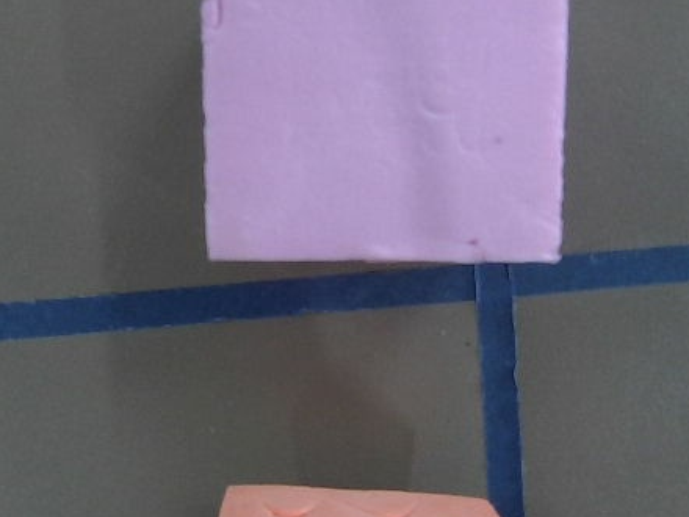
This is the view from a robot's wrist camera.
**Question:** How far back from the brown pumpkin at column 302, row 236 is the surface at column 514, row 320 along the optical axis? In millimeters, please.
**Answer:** No brown pumpkin in view.

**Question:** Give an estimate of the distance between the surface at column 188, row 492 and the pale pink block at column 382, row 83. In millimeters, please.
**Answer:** 122

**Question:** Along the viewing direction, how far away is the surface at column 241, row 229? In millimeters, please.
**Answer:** 125

